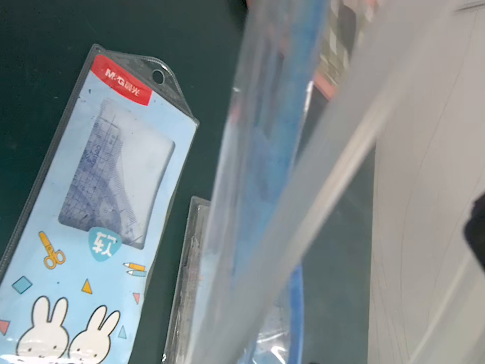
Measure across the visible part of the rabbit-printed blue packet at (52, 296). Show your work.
True size ≈ 8.0 cm
Edge pixels: (2, 275), (137, 333)
Size in pixels = √((137 - 2)² + (333 - 275)²) = 147 px
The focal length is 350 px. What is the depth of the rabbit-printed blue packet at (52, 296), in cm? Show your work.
Depth = focal length · true size / size in pixels = 350 · 8.0 / 147 = 19.0 cm
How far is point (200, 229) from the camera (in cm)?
27.7
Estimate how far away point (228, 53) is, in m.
0.303
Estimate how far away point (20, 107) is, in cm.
17.5
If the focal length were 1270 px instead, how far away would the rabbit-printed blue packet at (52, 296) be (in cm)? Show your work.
Depth = focal length · true size / size in pixels = 1270 · 8.0 / 147 = 69.1 cm
